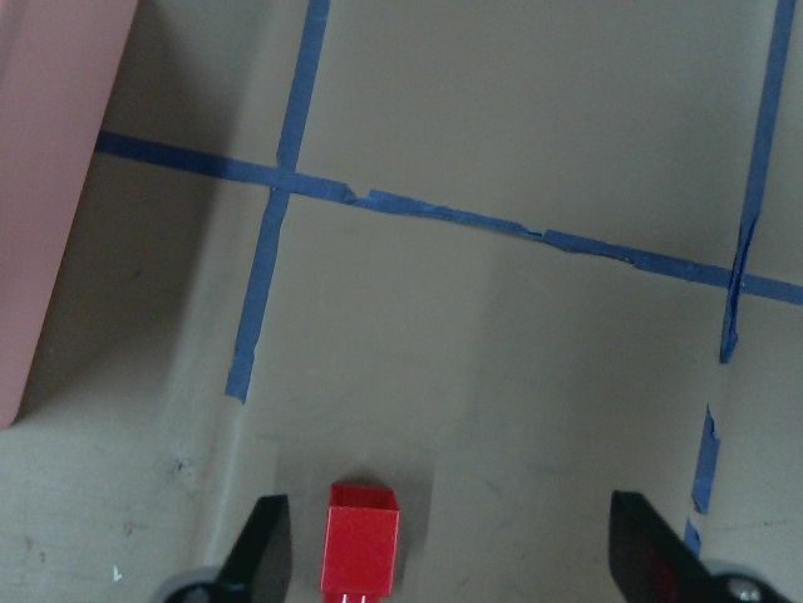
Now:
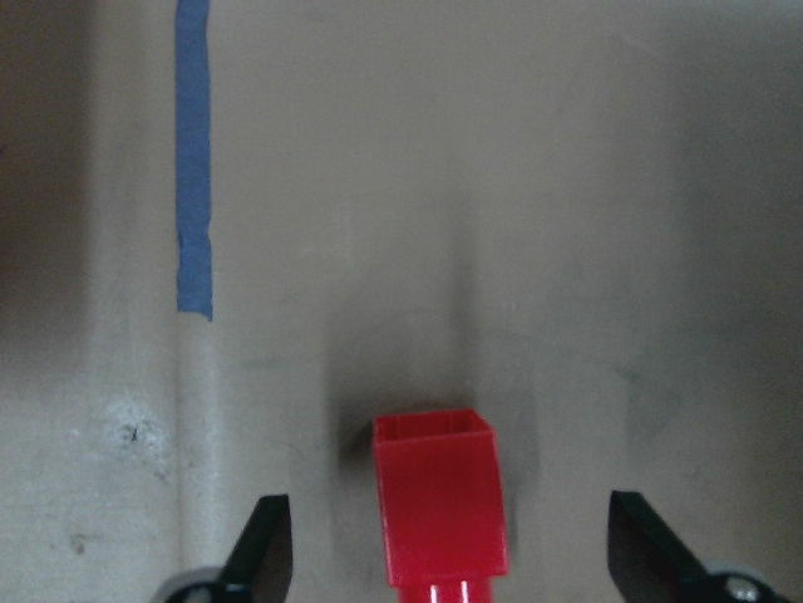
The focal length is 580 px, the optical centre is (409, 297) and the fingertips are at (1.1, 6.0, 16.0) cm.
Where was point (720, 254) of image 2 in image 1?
[564, 424]
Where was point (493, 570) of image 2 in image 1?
[382, 593]
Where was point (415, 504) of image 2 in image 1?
[345, 543]
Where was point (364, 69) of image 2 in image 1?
[370, 269]
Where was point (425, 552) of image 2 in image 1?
[345, 574]
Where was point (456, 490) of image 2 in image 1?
[370, 542]
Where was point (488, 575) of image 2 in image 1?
[379, 596]
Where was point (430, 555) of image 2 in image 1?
[347, 577]
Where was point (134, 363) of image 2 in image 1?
[190, 422]
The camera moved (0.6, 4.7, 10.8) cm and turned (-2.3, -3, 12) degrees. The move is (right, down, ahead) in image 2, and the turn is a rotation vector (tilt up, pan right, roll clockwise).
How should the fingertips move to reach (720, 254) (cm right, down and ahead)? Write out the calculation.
Match in image 1: (564, 424)
Lens distortion: small
Corrected for the turn = (564, 424) rotated by (2.3, 3, -12) degrees = (617, 363)
Shift in y = 363 - 254 = 109 px
Pixels from centre = 363 - 297 = 66 px
Depth = (focal length * move down - pixels from centre * move ahead) / shift = (580 * 4.7 - 66 * 10.8) / 109 = (2726 - 712.8) / 109 = 2013.2 / 109 = 18.5 cm
Right of the camera = (x - centre x) * depth / focal length = (720 - 409) * 18.5 / 580 = 9.9 cm
Down from the camera = (y - centre y) * depth / focal length = (254 - 297) * 18.5 / 580 = -1.4 cm
From the fingertips = (right, down, depth) - fingertips = (9.9, -1.4, 18.5) - (1.1, 6.0, 16.0) = (8.8, -7.4, 2.5) cm
Would closing now pinch that exact spot? no
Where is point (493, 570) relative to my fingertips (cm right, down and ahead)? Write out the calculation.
Match in image 1: (382, 593)
Lens distortion: small
Corrected for the turn = (382, 593) rotated by (2.3, 3, -12) degrees = (471, 561)
Shift in x = 471 - 493 = -22 px
Pixels from centre = 471 - 409 = 62 px
Depth = (focal length * move right - pixels from centre * move ahead) / shift = (580 * 0.6 - 62 * 10.8) / (-22) = (348 - 669.6) / (-22) = -321.6 / (-22) = 14.6 cm
Right of the camera = (x - centre x) * depth / focal length = (493 - 409) * 14.6 / 580 = 2.1 cm
Down from the camera = (y - centre y) * depth / focal length = (570 - 297) * 14.6 / 580 = 6.9 cm
From the fingertips = (right, down, depth) - fingertips = (2.1, 6.9, 14.6) - (1.1, 6.0, 16.0) = (1.0, 0.9, -1.4) cm
Would closing now pinch that exact spot? yes
